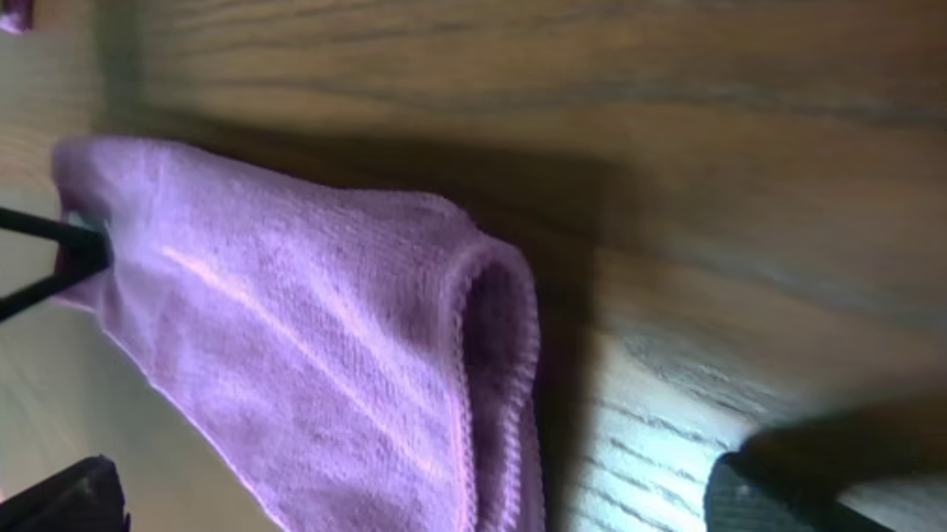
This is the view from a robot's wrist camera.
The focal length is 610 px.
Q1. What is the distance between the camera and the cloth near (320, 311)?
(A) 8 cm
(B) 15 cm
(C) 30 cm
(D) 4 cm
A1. (B)

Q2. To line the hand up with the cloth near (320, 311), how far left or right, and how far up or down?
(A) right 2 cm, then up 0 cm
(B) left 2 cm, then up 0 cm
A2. (B)

